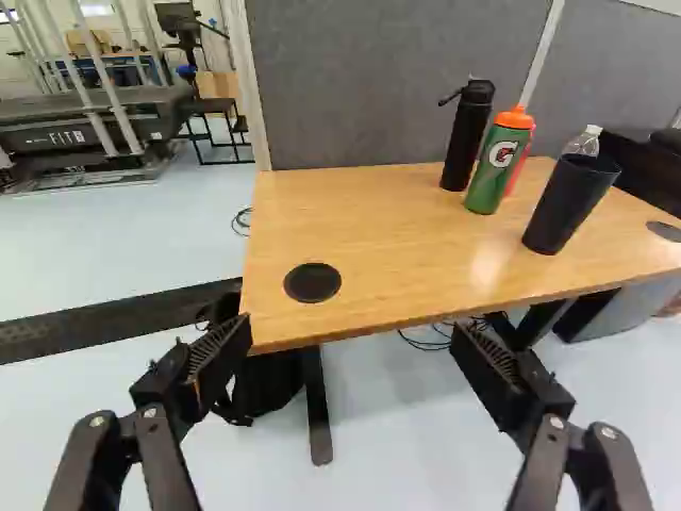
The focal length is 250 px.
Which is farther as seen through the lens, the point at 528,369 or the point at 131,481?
the point at 131,481

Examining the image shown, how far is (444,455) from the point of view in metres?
0.81

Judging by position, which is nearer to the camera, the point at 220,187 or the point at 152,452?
the point at 152,452

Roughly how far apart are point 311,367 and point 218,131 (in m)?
4.07

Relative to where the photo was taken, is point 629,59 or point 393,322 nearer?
point 393,322

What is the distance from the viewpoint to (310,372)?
31.79 inches

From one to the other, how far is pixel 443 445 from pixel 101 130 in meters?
3.09

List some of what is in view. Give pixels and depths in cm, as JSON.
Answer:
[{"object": "black tumbler", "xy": [571, 203], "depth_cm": 42.1}, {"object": "pale wooden tabletop", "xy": [372, 235], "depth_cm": 52.7}, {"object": "black bottle", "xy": [467, 139], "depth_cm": 61.8}, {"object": "round black disc", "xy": [311, 281], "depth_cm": 41.4}, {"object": "green bottle", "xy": [492, 171], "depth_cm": 54.6}]

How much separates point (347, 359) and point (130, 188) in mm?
2598

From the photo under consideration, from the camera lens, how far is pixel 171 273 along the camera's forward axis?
145.8cm

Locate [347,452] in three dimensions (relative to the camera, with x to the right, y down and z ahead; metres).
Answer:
(-0.008, 0.602, 0.811)

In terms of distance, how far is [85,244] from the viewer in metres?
1.65

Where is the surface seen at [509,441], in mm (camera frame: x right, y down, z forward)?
(542, 598, 850)

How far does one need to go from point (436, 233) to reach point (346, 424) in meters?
0.73

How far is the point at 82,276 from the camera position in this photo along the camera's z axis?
1419mm

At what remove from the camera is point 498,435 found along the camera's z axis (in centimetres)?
86.3

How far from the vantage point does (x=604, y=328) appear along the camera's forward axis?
3.600 ft

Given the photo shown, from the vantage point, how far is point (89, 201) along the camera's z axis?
2094mm
